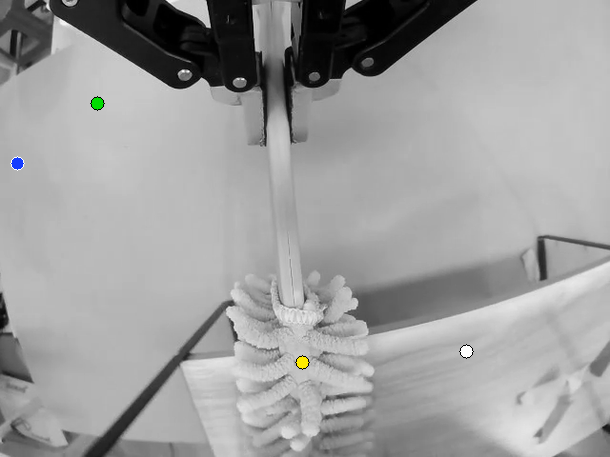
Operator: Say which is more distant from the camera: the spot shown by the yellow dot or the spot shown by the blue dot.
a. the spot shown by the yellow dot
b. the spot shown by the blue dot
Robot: b.
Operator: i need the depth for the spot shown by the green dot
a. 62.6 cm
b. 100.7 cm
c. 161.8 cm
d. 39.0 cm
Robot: d.
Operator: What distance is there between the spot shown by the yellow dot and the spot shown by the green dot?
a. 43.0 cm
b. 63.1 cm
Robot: a.
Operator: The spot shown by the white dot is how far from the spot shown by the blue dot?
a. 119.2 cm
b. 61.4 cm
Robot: b.
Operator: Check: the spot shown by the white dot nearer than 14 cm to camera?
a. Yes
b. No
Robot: b.
